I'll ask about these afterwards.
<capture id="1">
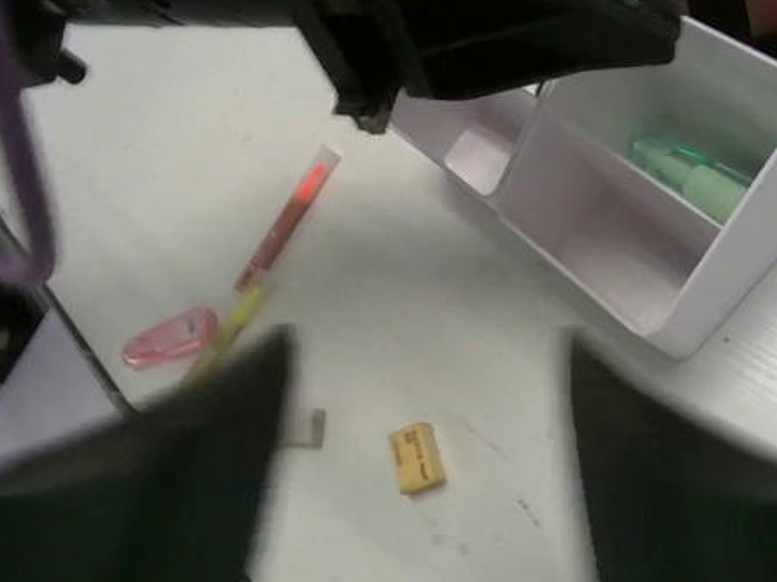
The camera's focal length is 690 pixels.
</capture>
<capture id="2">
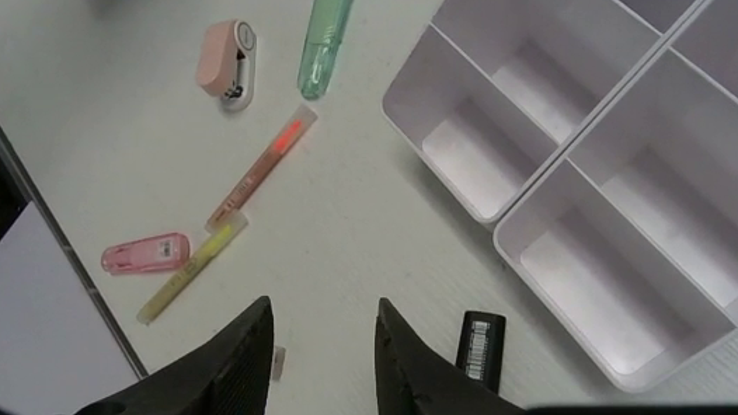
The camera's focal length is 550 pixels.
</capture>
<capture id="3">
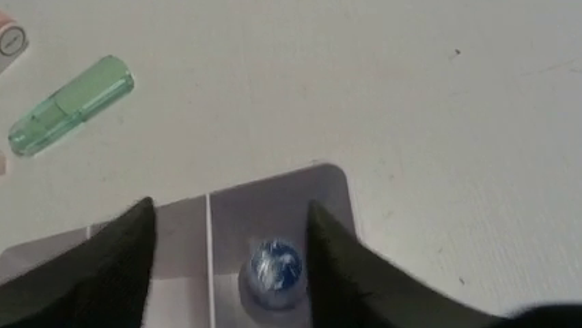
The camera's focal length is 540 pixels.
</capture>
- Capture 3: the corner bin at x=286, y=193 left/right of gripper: right
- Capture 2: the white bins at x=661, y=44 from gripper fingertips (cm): 16.5
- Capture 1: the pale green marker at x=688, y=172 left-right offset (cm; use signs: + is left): -11.8
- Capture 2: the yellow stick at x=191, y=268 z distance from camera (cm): 41.5
